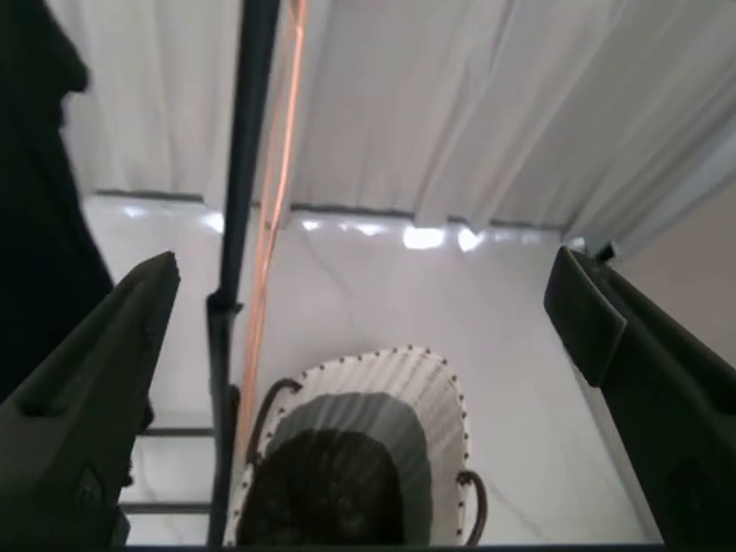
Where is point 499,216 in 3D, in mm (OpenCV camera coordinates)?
(441, -201, 1725)

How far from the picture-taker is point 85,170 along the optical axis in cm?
126.3

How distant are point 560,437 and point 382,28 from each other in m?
1.132

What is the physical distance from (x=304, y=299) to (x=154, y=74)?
2.250 feet

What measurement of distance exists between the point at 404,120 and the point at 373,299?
50.7 cm

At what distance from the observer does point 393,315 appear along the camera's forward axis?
1.448m

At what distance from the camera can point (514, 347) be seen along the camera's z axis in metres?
1.506

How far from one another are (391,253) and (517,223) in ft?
1.648

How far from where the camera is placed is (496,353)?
1472 mm

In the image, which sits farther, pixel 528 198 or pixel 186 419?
pixel 528 198

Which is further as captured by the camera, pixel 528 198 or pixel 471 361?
pixel 528 198

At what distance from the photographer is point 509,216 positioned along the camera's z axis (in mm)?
1739

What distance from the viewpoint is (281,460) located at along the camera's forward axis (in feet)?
3.396

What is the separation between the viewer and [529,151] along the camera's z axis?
4.764 ft

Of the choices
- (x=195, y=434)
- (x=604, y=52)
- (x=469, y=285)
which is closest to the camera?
(x=195, y=434)

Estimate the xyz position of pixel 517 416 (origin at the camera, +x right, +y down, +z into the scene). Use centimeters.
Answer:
(40.2, 37.9, 137.6)

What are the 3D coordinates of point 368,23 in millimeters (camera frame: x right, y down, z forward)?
(1, -556, 1091)

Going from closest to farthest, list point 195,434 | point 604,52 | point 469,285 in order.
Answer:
1. point 195,434
2. point 604,52
3. point 469,285

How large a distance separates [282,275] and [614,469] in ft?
3.400

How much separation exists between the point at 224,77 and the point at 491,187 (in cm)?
85.2

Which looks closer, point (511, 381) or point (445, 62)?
point (445, 62)

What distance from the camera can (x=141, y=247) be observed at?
1.313 metres

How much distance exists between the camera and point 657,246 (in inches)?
52.25
